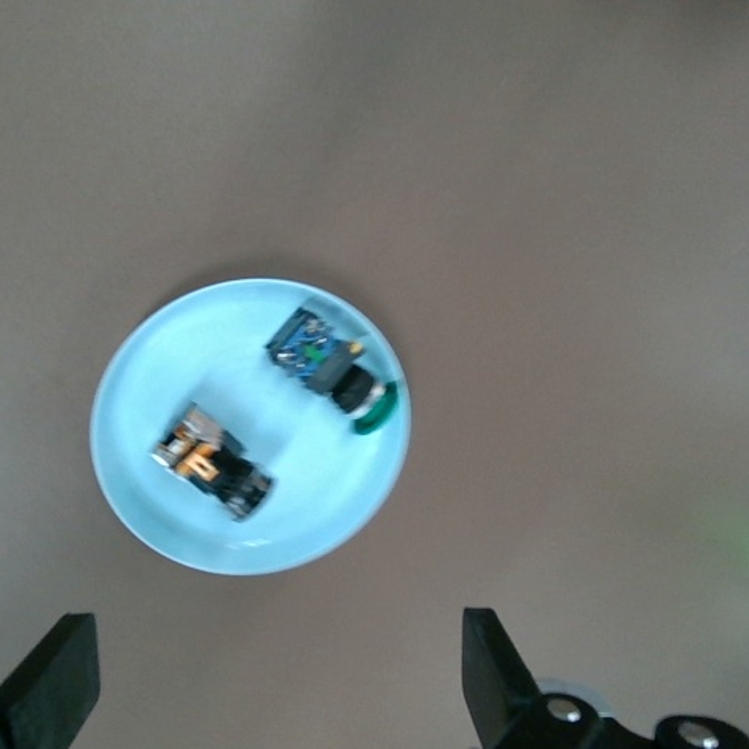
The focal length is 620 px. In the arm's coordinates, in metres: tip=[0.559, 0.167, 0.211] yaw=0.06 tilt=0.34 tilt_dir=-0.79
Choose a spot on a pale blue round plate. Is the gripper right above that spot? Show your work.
Pale blue round plate: pixel (198, 351)
Where the gripper would land: (220, 378)
Error right in the image ≈ -0.011 m
Error up in the image ≈ 0.018 m
Image right, in the arm's axes = (cos(yaw), sin(yaw)) = (cos(0.06), sin(0.06)) = (0.998, 0.060)
Image up, in the arm's axes = (-sin(yaw), cos(yaw)) = (-0.060, 0.998)
Move = error right · image right + error up · image up = -0.011 · (0.998, 0.060) + 0.018 · (-0.060, 0.998) = (-0.012, 0.017) m
Target = tip + move = (0.559, 0.167) + (-0.012, 0.017) = (0.547, 0.184) m
Distance to move = √((-0.012)² + 0.017²) = 0.021 m
Lined up (within 0.02 m)? 0.021 ≥ 0.02, so no
